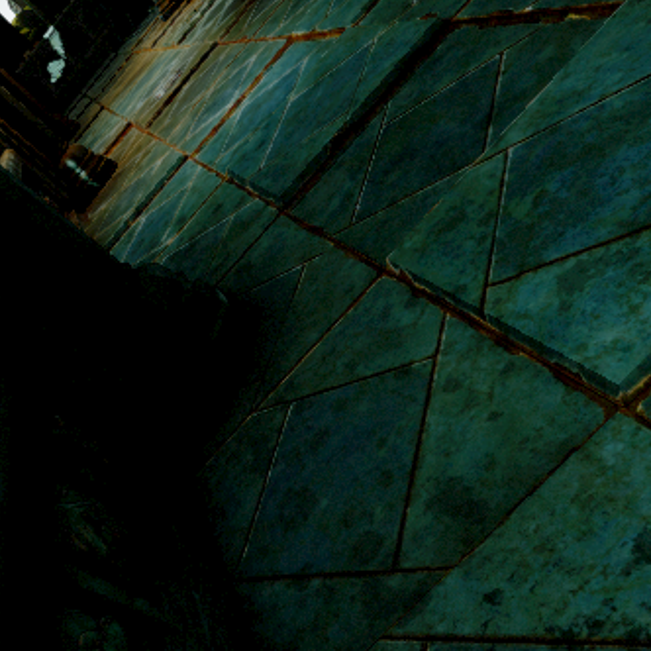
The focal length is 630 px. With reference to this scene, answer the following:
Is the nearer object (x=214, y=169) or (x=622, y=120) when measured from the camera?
(x=622, y=120)

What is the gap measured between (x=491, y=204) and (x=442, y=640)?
1131mm

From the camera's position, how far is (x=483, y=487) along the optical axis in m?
1.27

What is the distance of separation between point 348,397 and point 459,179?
0.73 meters

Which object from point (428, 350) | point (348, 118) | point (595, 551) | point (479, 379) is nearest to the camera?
point (595, 551)

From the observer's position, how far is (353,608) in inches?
49.8

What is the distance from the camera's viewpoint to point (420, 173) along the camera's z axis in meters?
2.24

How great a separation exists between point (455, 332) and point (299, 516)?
1.97 feet

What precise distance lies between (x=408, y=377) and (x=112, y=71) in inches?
432

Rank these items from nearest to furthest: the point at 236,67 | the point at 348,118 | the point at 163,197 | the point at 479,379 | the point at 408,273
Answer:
1. the point at 479,379
2. the point at 408,273
3. the point at 348,118
4. the point at 163,197
5. the point at 236,67

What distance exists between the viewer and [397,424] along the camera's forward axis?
5.00 ft

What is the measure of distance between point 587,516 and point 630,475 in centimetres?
10

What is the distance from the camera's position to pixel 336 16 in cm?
377

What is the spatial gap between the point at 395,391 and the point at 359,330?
0.31m

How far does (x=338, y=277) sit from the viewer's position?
6.94ft

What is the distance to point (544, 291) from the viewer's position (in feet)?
4.76

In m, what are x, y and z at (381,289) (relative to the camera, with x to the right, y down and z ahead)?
(0.16, -0.09, 1.92)

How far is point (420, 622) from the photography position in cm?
111

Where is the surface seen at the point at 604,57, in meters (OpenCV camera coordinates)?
(0.72, -0.69, 1.85)

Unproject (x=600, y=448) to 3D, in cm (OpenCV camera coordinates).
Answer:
(47, 22, 113)

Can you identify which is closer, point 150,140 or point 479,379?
point 479,379

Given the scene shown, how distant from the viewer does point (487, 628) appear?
1.04 meters

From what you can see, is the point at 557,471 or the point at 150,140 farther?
the point at 150,140
